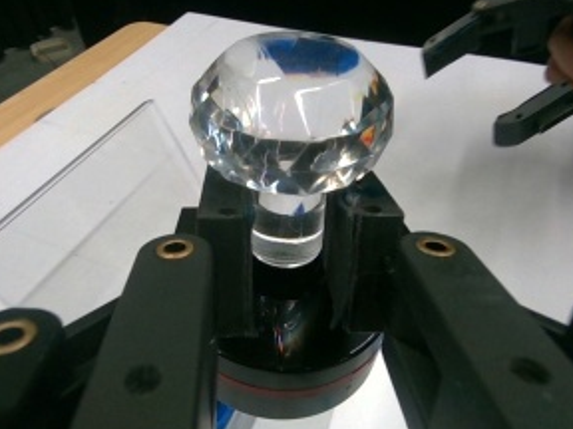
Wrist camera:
Please compare pixel x=56, y=4 and pixel x=257, y=362 and say which is nearer to the camera.
A: pixel x=257, y=362
B: pixel x=56, y=4
A
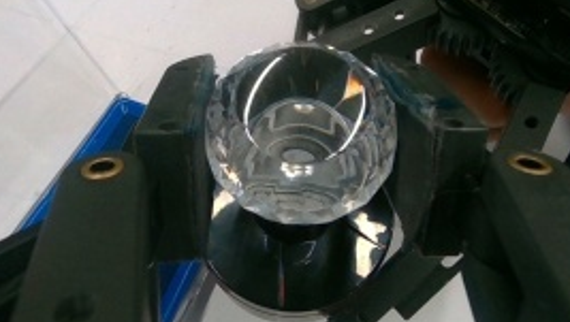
Please compare pixel x=372, y=278 and pixel x=396, y=50 and say which is nearer to the camera.
A: pixel x=372, y=278
B: pixel x=396, y=50
A
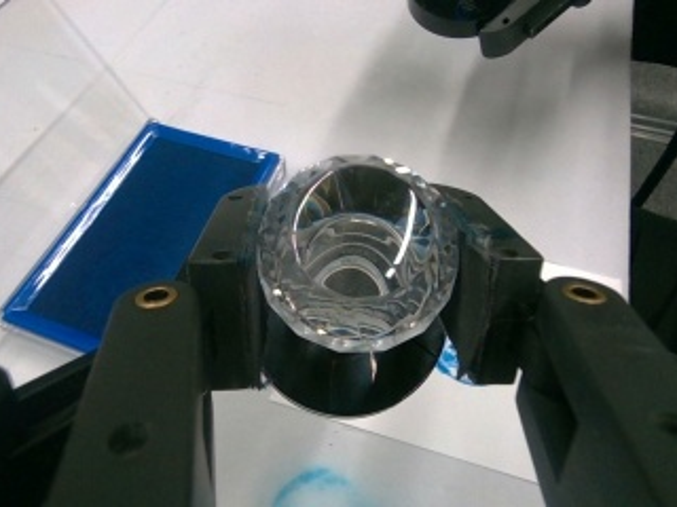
Please compare pixel x=595, y=328 and pixel x=187, y=22 and say which is nearer to the camera.
A: pixel x=595, y=328
B: pixel x=187, y=22
A
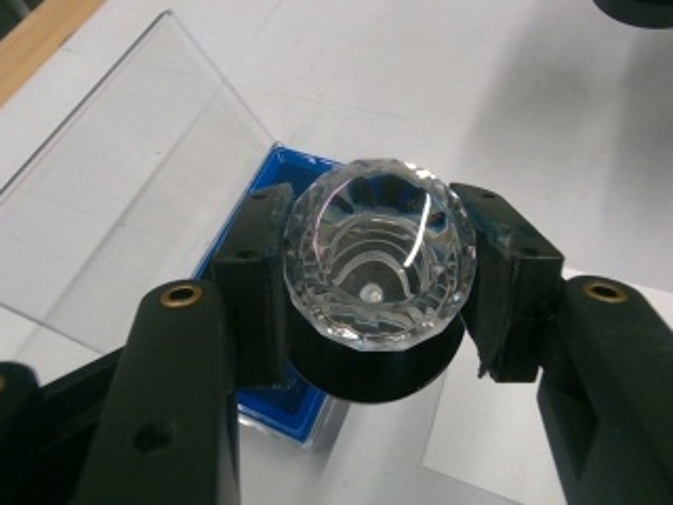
Please compare pixel x=62, y=62 and pixel x=261, y=407 and say which is nearer to the camera.
A: pixel x=62, y=62
B: pixel x=261, y=407
B
